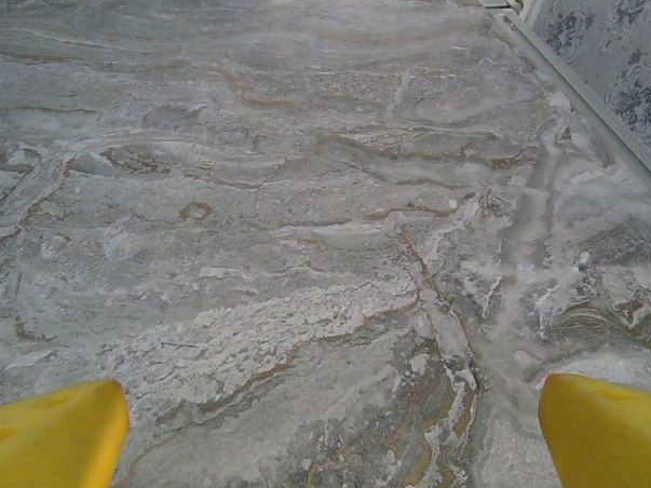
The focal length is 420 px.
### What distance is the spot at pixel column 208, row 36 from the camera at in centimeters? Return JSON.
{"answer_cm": 30}

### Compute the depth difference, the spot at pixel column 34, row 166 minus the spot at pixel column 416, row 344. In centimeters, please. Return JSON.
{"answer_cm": 5}

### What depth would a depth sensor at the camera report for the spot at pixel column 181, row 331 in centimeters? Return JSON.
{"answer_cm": 16}

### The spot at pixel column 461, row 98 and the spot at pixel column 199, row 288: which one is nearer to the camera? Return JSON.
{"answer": "spot at pixel column 199, row 288"}

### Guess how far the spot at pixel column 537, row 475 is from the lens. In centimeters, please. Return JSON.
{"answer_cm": 14}

